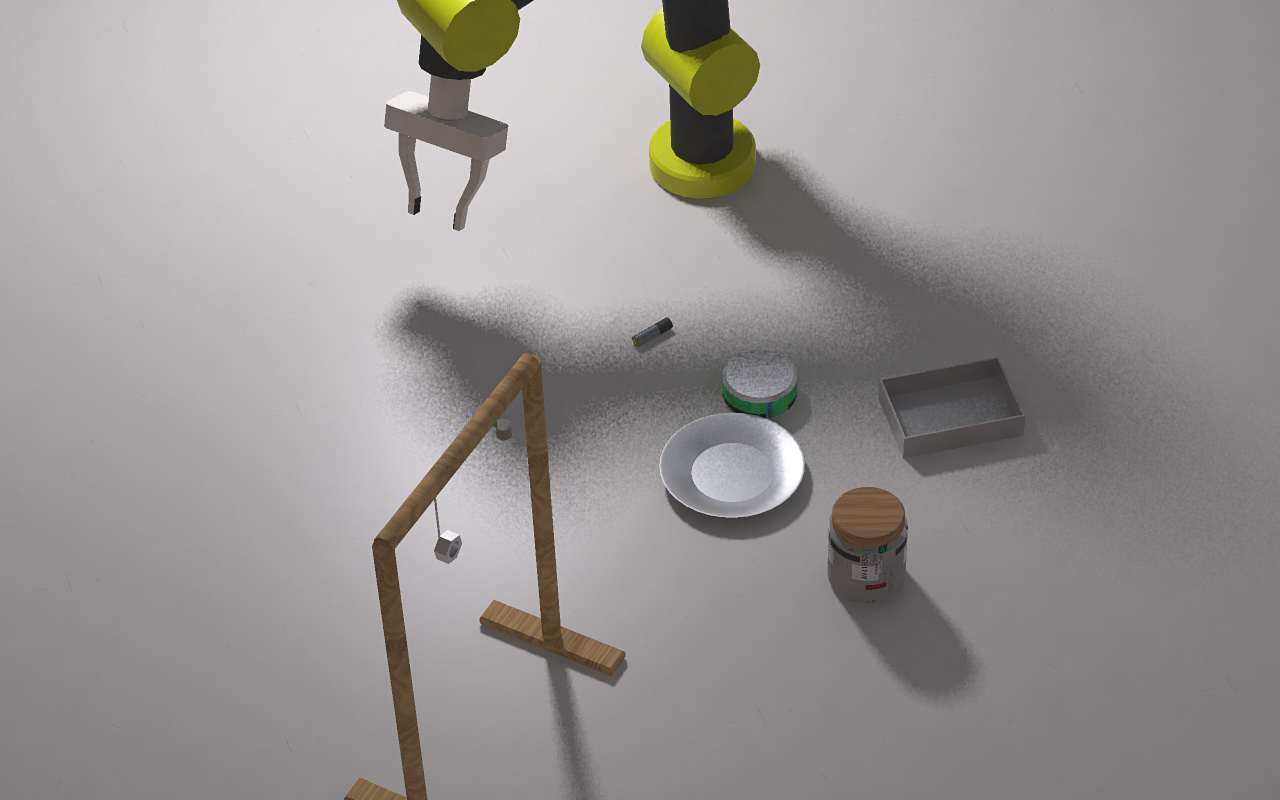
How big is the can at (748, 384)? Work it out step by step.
Actual size ≈ 8.3 cm
Opposite edges: (722, 384), (796, 384)
Apparent size = 796 − 722 = 74 px
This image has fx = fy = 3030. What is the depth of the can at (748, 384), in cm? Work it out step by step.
Depth = focal length × actual size / apparent size = 3030 × 8.3 / 74 = 339.9 cm
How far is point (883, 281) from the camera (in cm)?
358.2
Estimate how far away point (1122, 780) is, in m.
3.05
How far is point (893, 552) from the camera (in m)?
3.18
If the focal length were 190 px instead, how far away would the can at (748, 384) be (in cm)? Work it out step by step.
Depth = focal length × actual size / apparent size = 190 × 8.3 / 74 = 21.3 cm
